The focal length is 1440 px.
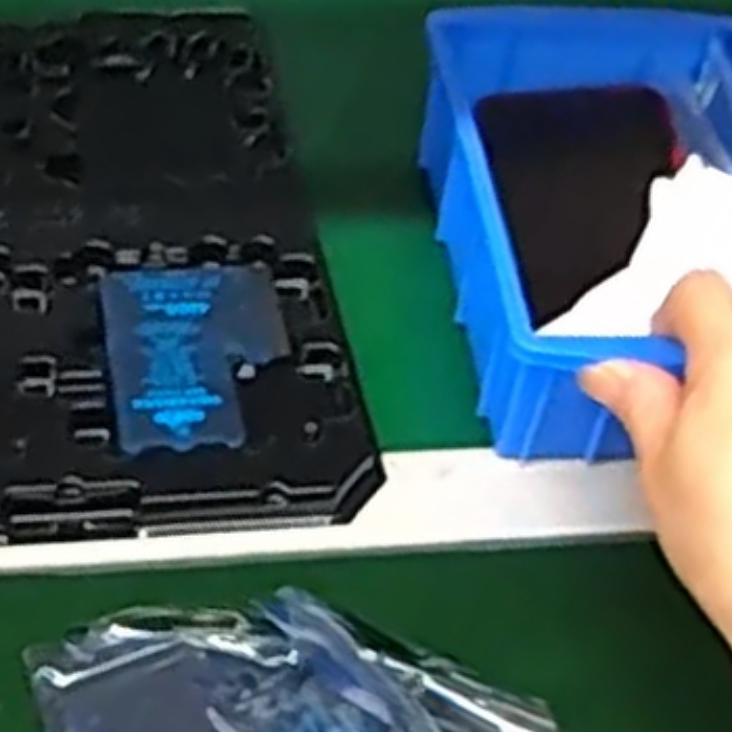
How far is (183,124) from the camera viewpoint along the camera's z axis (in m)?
0.612

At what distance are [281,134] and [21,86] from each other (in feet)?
0.377

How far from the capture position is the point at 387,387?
1.800 ft

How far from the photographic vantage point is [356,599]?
46.6 centimetres

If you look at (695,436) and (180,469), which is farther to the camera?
(180,469)

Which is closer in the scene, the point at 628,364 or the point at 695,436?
the point at 695,436

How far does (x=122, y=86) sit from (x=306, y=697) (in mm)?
308

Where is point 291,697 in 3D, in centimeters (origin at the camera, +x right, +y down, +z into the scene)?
(-2.2, 9.8, 42.7)

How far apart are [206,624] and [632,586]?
140 millimetres

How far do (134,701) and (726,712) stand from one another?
0.585ft

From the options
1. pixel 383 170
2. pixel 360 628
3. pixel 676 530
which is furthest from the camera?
pixel 383 170

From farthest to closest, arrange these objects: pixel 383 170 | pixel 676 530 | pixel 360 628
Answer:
pixel 383 170
pixel 360 628
pixel 676 530

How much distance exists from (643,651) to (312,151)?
26.2 cm

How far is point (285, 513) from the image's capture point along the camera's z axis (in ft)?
1.569

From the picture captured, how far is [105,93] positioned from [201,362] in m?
0.162

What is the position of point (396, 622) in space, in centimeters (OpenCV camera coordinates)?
(0.9, 8.2, 46.3)

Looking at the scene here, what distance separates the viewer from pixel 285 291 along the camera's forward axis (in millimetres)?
559

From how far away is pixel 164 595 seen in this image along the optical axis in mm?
451

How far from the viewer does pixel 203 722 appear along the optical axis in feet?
1.362

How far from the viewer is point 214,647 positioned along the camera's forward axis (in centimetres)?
43.6

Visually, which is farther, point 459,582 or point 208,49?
point 208,49

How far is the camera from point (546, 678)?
1.497 ft

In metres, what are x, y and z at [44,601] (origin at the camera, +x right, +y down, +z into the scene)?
(-0.101, 0.074, 0.444)
